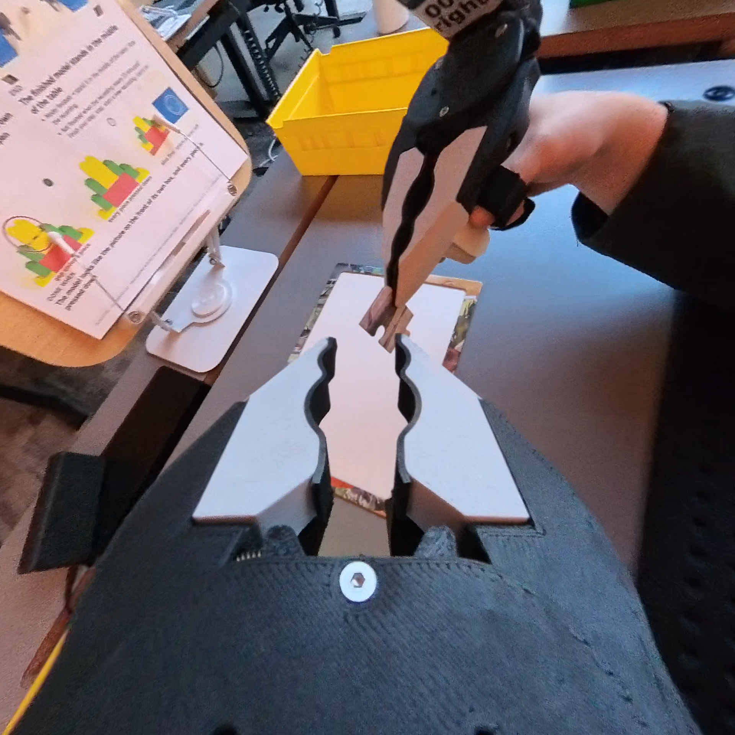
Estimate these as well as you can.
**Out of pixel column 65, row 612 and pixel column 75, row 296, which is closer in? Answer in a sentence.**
Depth-wise, of pixel column 65, row 612 and pixel column 75, row 296, the nearer is pixel column 75, row 296.

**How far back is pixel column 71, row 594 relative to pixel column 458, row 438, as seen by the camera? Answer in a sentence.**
The distance from the camera to pixel column 71, row 594 minus the distance to pixel column 458, row 438 comes out to 28.5 cm.

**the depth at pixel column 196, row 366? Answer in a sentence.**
The scene depth at pixel column 196, row 366 is 45.8 cm.

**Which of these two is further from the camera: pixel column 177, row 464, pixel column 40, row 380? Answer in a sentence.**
Of pixel column 177, row 464 and pixel column 40, row 380, the one farther from the camera is pixel column 40, row 380.

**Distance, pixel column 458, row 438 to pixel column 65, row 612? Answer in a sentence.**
As the crow flies, pixel column 458, row 438 to pixel column 65, row 612 is 53.9 cm.

